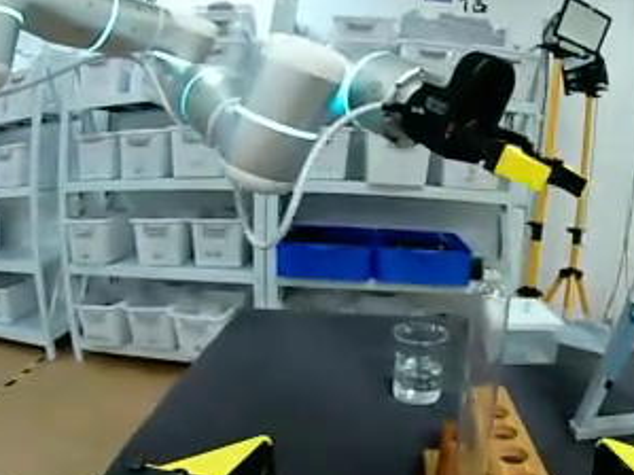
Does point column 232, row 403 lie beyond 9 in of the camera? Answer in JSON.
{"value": true}

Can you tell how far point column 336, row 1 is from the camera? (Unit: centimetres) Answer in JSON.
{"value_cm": 229.4}

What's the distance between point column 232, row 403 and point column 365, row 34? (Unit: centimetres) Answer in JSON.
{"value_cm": 181.6}

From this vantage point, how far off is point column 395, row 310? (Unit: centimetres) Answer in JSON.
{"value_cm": 223.9}

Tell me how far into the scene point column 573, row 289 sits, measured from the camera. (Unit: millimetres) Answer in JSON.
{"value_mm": 1865}

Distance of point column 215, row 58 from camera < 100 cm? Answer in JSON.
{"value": false}

